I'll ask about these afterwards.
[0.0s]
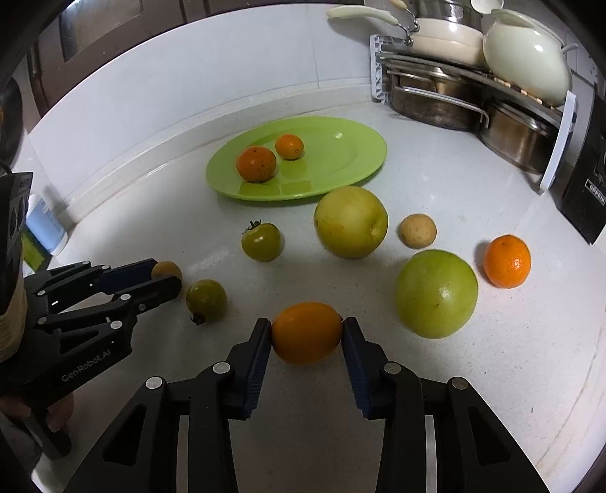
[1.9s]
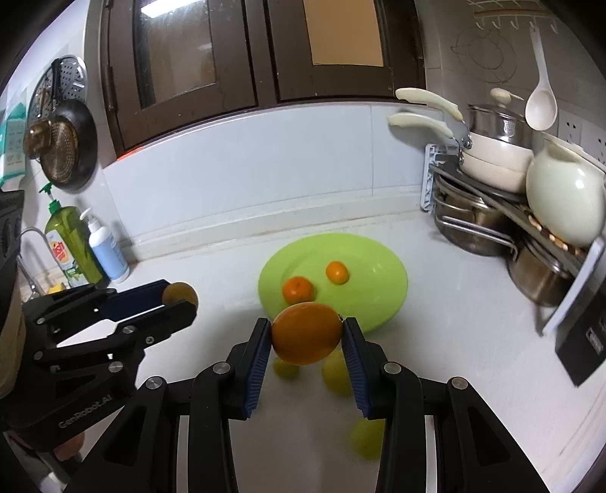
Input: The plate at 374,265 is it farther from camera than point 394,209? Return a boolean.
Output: false
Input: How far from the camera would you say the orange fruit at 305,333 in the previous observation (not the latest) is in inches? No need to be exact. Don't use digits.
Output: four inches
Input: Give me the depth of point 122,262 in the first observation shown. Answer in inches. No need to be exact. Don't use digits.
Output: eight inches
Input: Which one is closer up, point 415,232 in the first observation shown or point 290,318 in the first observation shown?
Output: point 290,318 in the first observation shown
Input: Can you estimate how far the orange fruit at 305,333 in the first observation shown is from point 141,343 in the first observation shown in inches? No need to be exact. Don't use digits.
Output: six inches
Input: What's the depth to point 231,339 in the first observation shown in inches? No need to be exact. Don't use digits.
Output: six inches
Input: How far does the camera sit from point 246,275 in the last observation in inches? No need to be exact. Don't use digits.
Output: sixteen inches
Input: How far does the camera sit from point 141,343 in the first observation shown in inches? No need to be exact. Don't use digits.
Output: six inches
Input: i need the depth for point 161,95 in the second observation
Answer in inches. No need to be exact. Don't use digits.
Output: fourteen inches
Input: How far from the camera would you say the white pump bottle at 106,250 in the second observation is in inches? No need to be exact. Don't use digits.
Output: fourteen inches
